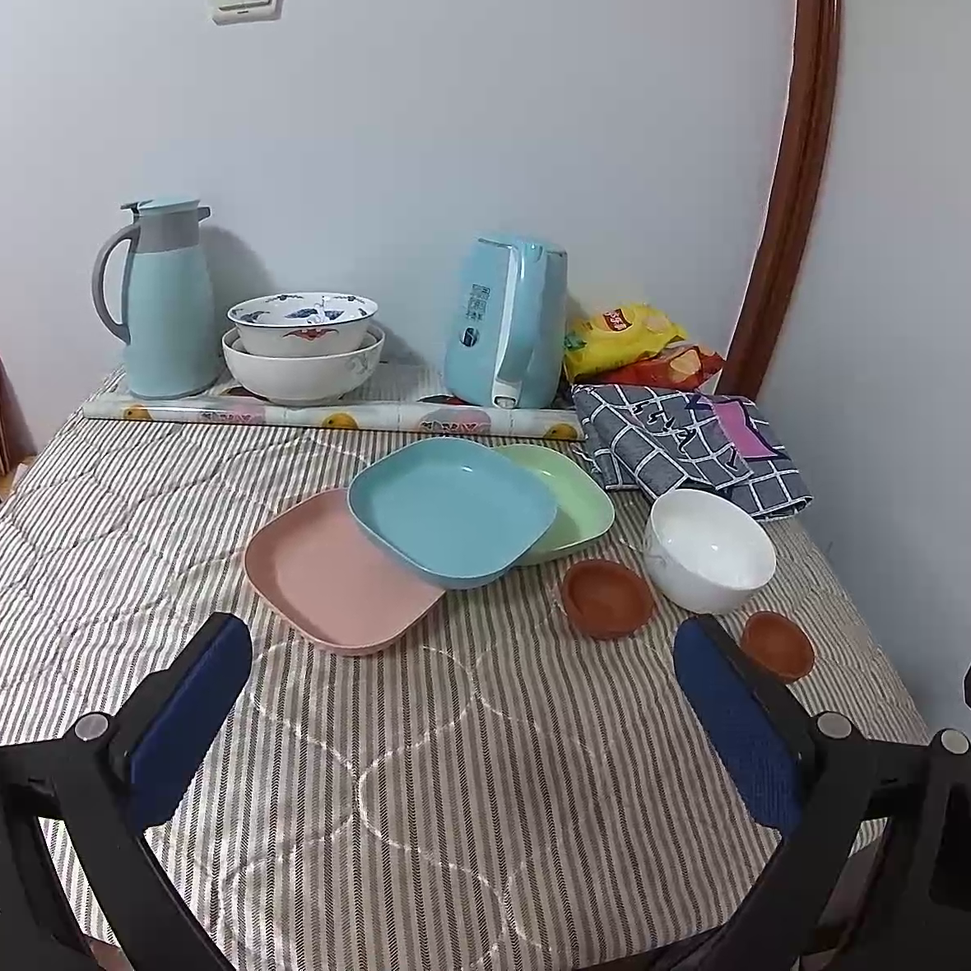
If the grey handle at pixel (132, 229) is nudged a bit to the left in the camera view, does the horizontal gap between it and the light blue electric kettle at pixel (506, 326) shrink?
a. yes b. no
=> b
If this photo were rotated 90 degrees clockwise, would the grey handle be above or below the light blue electric kettle?
a. above b. below
=> a
Sliding the pink plate at pixel (309, 560) straight sideways out of the frame, which way is the longer trip, right or left?
a. right b. left
=> a
